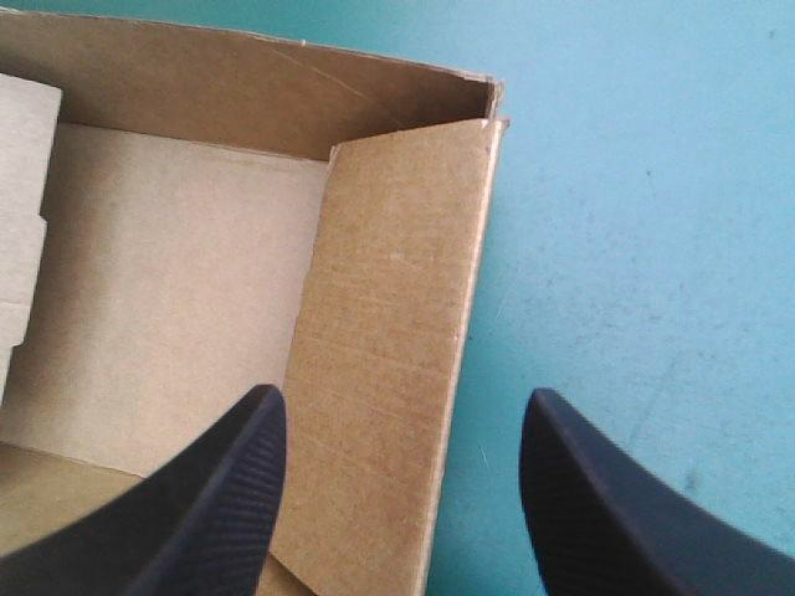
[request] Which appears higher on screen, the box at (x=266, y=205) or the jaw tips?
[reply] the box at (x=266, y=205)
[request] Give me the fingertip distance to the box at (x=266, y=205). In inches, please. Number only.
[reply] 9
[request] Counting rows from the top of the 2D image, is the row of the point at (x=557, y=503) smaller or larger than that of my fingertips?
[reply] larger
